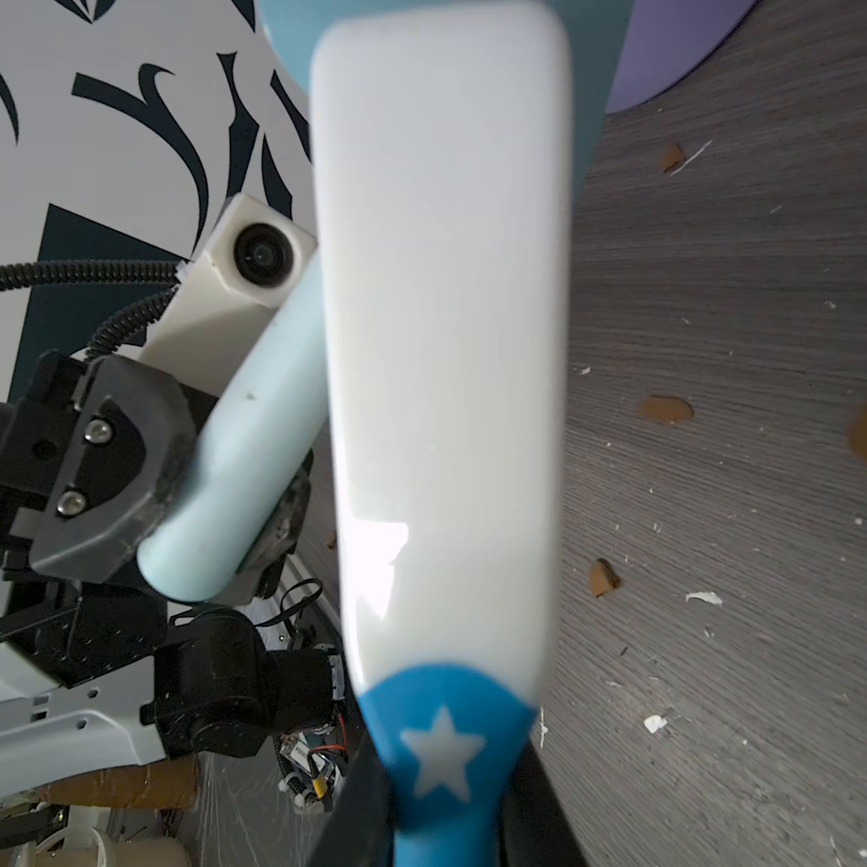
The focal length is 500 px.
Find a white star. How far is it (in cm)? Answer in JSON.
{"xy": [446, 750], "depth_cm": 6.8}
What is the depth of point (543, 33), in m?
0.05
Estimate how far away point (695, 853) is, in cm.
21.2
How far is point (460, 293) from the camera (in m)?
0.06
